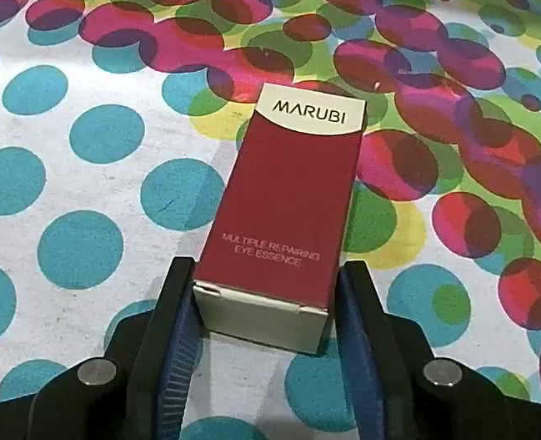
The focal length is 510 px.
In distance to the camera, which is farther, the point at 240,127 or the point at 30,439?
the point at 240,127

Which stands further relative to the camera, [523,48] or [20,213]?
[523,48]

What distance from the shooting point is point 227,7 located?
0.196 metres

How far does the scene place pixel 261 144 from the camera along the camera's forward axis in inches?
4.84

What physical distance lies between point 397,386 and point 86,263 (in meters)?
0.092

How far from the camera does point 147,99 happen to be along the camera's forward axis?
167 millimetres

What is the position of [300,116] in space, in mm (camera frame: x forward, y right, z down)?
(128, 8, -26)

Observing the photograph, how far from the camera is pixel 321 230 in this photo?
111 millimetres

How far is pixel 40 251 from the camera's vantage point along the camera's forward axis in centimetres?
13.5

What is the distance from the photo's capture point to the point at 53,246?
0.136 meters

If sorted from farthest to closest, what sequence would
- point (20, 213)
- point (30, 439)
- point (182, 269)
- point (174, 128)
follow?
1. point (174, 128)
2. point (20, 213)
3. point (182, 269)
4. point (30, 439)

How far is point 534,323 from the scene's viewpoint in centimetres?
13.5

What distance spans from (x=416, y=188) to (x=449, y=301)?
3.9 centimetres

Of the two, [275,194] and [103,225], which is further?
[103,225]

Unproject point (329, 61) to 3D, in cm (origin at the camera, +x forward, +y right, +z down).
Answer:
(18.4, 2.2, -5.9)

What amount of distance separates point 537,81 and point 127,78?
0.166 metres

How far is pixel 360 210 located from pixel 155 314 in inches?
3.03

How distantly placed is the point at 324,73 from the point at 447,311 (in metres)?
0.095

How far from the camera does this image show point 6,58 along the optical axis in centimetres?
17.2

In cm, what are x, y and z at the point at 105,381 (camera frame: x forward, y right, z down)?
(7.7, -2.6, 2.6)

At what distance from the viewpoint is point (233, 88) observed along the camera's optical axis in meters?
0.173

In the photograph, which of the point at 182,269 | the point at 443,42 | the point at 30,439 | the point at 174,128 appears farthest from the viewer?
the point at 443,42

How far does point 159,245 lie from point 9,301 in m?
0.046
